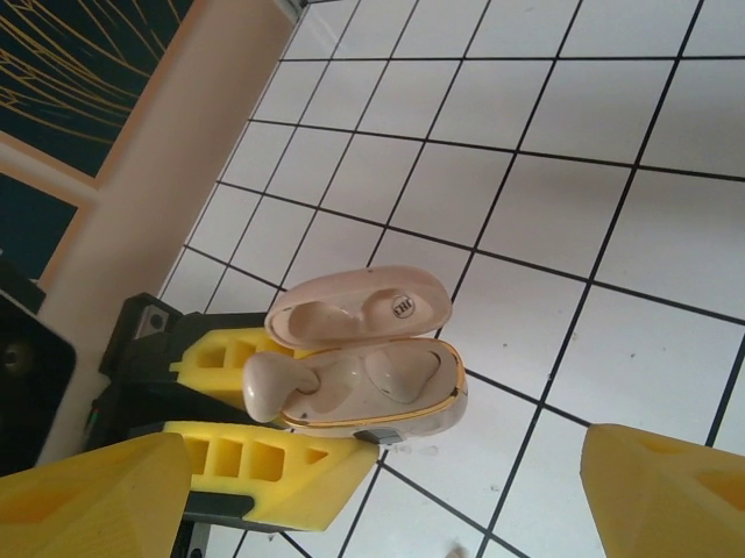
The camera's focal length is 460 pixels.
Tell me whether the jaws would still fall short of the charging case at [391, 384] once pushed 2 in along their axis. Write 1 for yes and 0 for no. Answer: 0
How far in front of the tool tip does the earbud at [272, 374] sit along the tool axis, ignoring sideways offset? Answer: about 1.1 in
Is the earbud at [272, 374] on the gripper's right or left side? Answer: left
